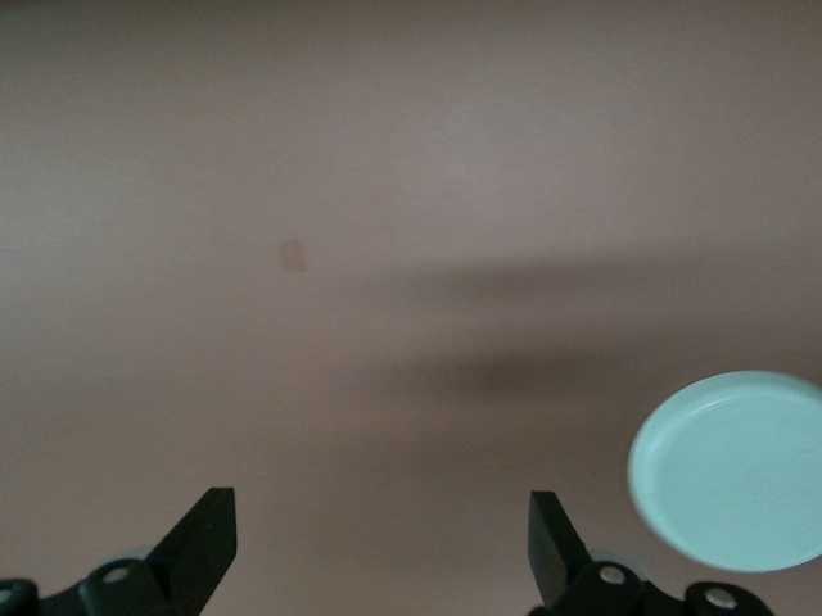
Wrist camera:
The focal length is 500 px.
> How far does the hand need to go straight ahead to be even with the plate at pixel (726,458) (millimetres)?
251 mm
> Does the end effector have to travel left to line up with the plate? (yes/no)
no
